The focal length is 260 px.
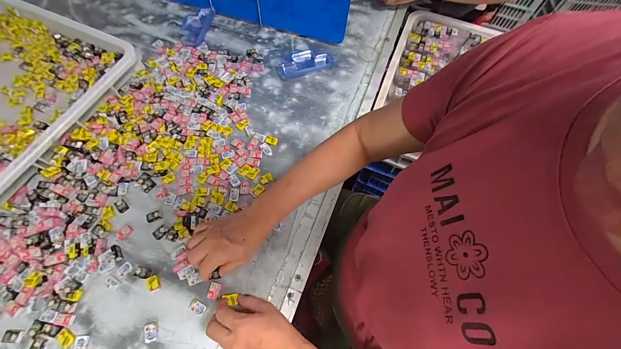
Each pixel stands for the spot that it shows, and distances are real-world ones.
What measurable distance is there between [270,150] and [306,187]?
16.9 centimetres

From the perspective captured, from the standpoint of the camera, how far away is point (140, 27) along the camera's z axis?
0.718 metres

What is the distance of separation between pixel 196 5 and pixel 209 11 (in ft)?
0.228

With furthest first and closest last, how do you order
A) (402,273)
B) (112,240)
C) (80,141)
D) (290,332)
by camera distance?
(80,141) → (112,240) → (290,332) → (402,273)

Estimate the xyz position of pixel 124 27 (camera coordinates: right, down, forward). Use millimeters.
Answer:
(-504, -400, 718)

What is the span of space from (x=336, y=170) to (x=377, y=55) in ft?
1.395

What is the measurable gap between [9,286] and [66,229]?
4.40 inches

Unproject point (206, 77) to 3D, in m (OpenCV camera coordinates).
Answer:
(-0.252, -0.235, 0.640)

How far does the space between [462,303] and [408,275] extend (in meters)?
0.060

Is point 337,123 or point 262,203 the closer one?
point 262,203

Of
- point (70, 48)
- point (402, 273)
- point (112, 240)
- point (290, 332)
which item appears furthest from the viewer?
point (70, 48)

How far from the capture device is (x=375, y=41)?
28.55 inches

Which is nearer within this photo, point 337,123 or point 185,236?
point 185,236

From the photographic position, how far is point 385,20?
770 mm

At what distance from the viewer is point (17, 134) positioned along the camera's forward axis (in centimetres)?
53.0

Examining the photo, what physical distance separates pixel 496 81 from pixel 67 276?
66.6 centimetres

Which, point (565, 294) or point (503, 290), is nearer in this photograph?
point (565, 294)

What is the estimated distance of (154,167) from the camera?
537 millimetres

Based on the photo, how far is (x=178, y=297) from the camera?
450 mm

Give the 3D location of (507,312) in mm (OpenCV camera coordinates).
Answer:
(140, 99, 188)

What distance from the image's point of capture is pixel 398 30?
76.5cm

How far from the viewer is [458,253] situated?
229mm

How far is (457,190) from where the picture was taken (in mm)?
241
